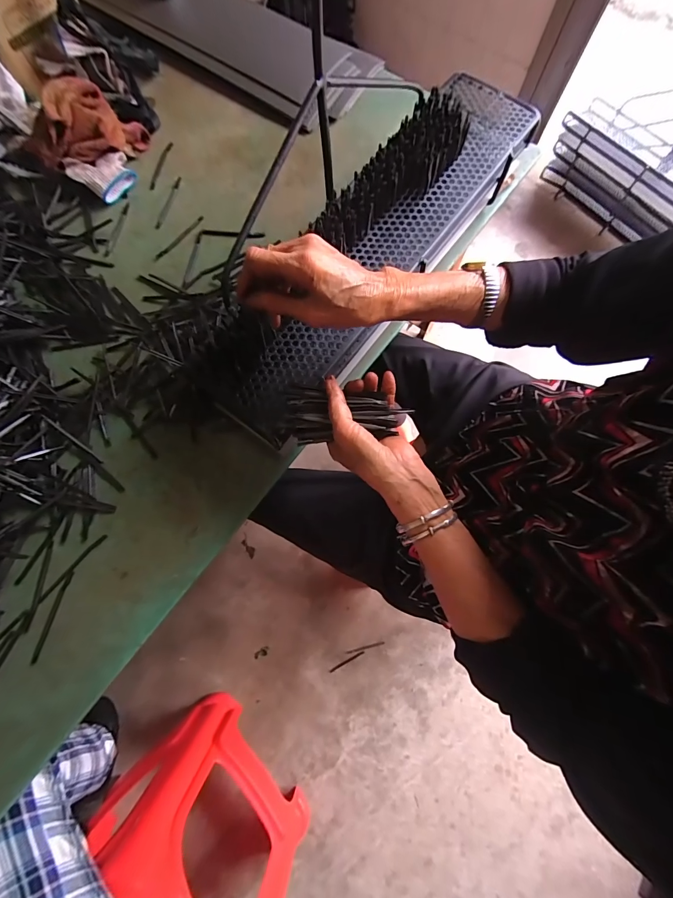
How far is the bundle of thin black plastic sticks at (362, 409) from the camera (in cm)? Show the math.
Endpoints: (285, 417), (411, 412)
Real span ≈ 13.3 cm
Span in the image = √((411 − 285)² + (417 − 412)²) = 126 px
Focal length ≈ 350 px
Depth = focal length × real span ÷ span in the image = 350 × 13.3 ÷ 126 = 36.9 cm
